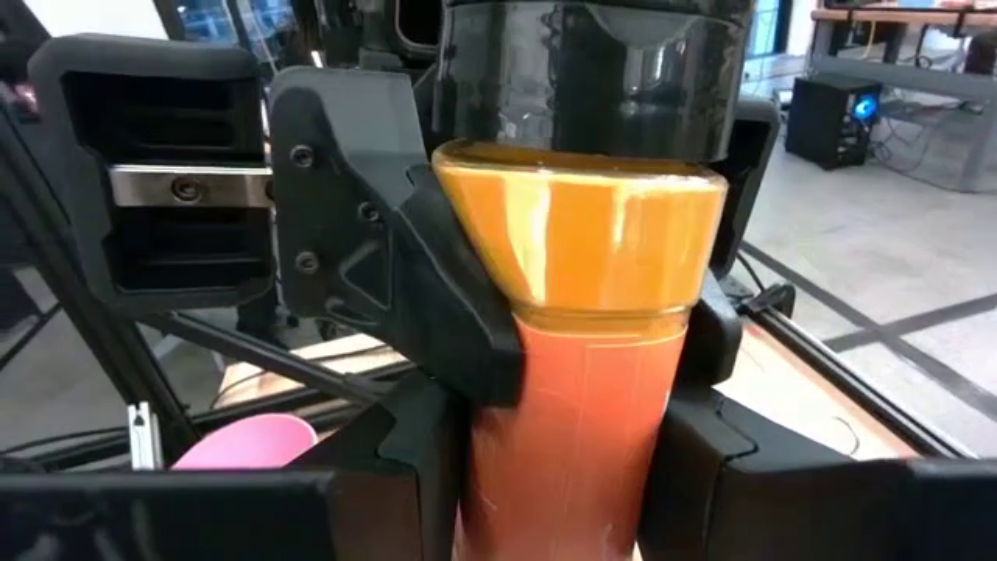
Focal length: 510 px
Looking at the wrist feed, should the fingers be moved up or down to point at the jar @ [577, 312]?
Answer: Up.
